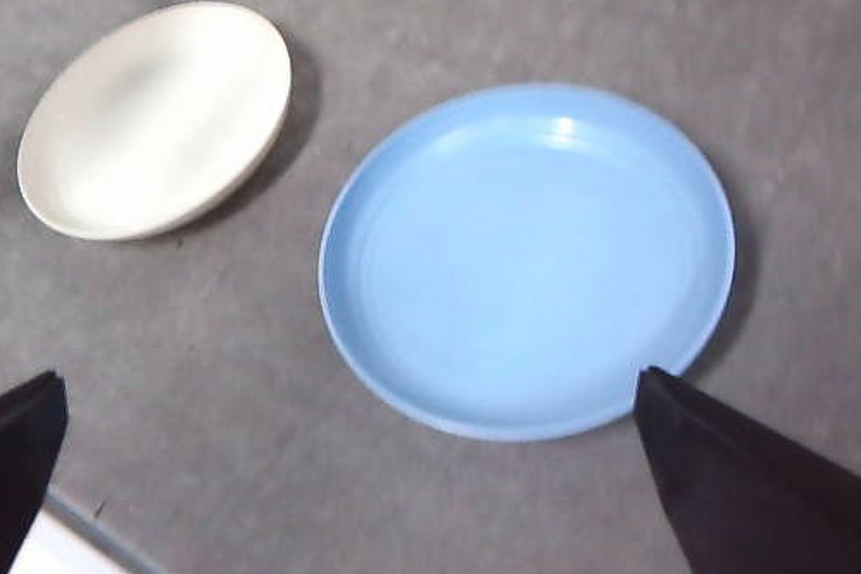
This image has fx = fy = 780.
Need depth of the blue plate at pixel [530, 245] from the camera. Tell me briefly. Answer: About 39.9 cm.
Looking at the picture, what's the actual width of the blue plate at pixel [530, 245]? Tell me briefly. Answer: 19.7 cm or so.
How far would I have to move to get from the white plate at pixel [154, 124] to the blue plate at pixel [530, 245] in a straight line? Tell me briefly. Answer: approx 28.5 cm
